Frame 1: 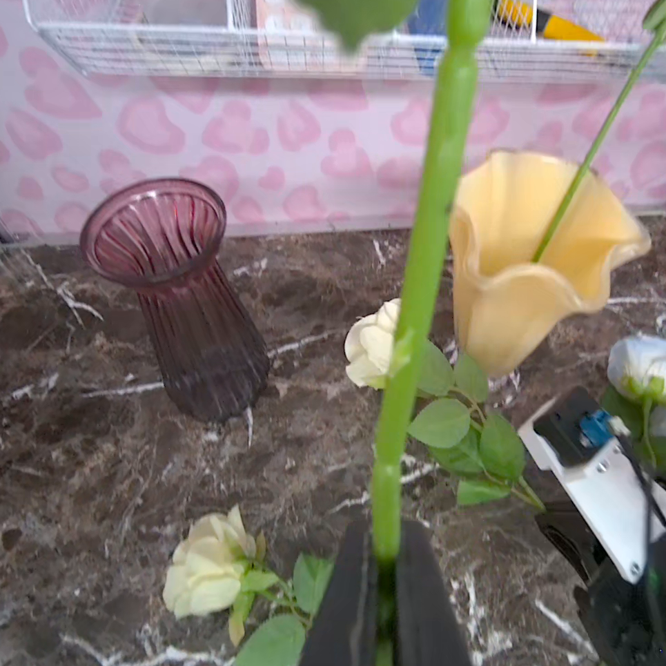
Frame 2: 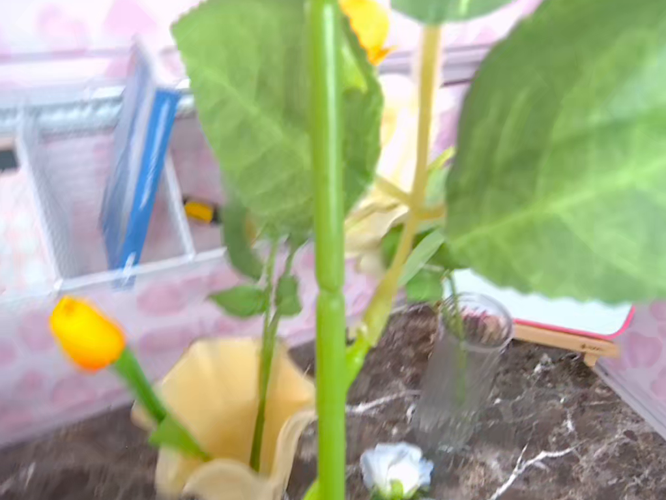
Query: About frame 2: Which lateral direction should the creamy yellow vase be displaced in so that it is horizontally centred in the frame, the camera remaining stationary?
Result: right
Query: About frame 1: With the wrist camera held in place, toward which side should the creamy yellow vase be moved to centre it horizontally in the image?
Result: left
